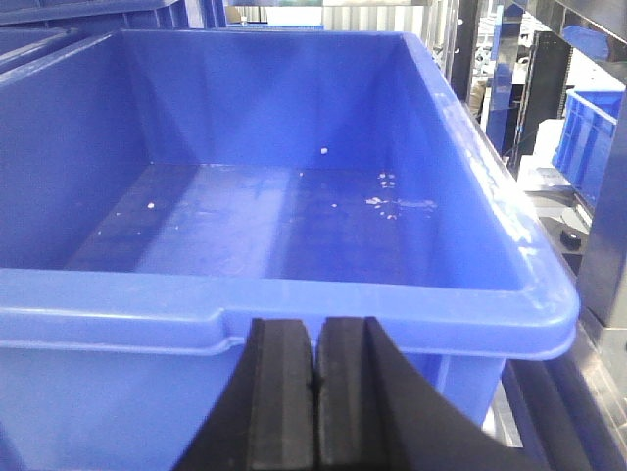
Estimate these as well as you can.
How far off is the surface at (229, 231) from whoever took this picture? Roughly 50.3 centimetres.
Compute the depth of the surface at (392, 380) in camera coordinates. Roughly 8.5 centimetres.
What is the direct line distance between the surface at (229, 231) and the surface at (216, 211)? Roughly 4.5 centimetres.
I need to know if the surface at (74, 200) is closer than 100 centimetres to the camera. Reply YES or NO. YES.
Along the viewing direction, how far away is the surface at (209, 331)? Roughly 15.6 centimetres.
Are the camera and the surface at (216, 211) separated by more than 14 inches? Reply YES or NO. YES.
